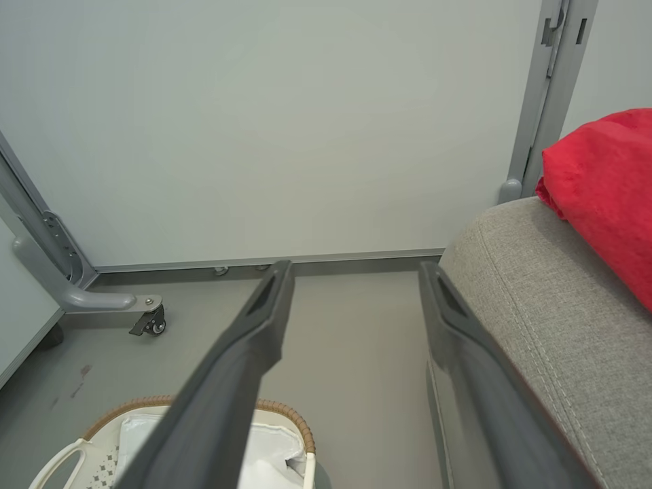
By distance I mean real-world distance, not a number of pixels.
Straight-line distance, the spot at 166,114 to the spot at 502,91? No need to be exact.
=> ~23 in
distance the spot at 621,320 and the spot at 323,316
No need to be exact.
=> ~21 in
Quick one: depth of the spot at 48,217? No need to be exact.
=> ~29 in
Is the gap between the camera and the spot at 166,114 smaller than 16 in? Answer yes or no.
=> no
